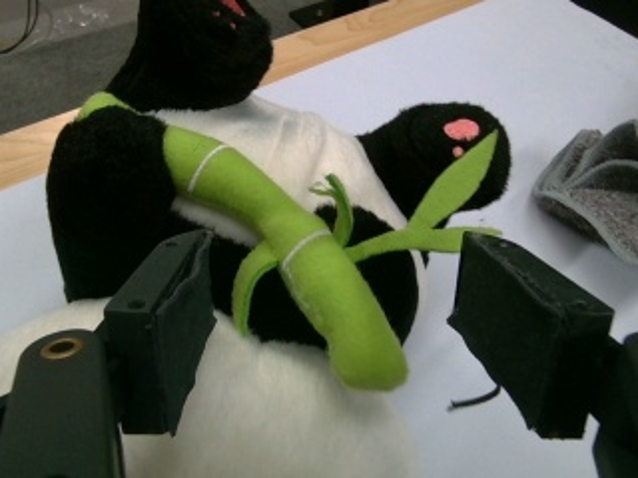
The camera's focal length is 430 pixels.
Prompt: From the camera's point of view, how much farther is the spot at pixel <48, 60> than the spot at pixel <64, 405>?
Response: roughly 120.7 cm

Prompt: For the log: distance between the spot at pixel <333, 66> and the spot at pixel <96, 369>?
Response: roughly 33.1 cm

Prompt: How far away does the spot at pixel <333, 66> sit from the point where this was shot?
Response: roughly 34.8 cm

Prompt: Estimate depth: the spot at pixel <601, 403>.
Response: roughly 6.8 cm

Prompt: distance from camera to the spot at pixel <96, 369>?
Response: roughly 5.9 cm

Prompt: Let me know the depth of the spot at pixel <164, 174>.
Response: roughly 12.3 cm

